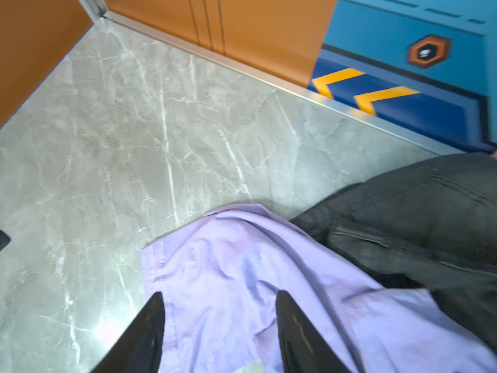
In which direction, right or left, would the dark grey garment at [432, 226] travel across the frame if it were brought toward the middle? left
If the right half of the photo were blacked out, could you still see the part of the dark grey garment at [432, 226]? no
